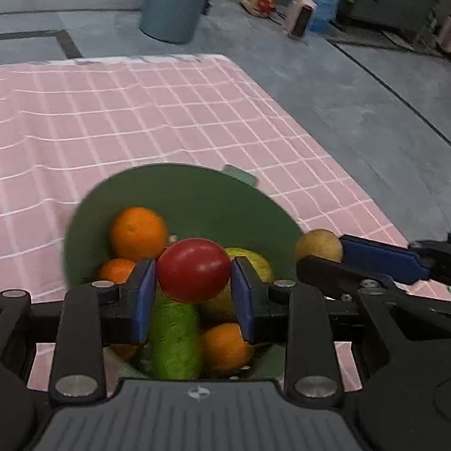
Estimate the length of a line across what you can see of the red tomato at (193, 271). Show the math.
True span ≈ 2.3 cm
Opposite edges: (193, 238), (193, 303)
Span in pixels = 303 - 238 = 65 px
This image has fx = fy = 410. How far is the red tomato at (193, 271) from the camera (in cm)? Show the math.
Distance = focal length * true span / span in pixels = 410 * 2.3 / 65 = 14.5 cm
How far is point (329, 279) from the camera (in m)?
0.187
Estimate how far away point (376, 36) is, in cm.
275.9
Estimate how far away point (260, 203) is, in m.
0.339
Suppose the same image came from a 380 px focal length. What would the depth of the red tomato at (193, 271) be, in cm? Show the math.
Distance = focal length * true span / span in pixels = 380 * 2.3 / 65 = 13.4 cm
